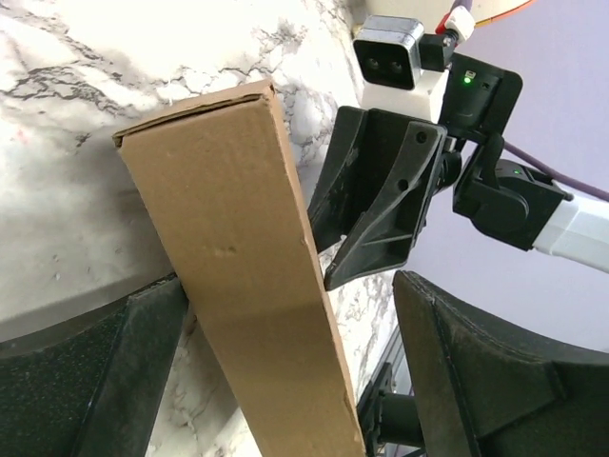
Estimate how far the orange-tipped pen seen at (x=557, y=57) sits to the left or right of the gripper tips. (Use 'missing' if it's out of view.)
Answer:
missing
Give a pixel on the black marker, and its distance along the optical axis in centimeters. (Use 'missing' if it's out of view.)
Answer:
missing
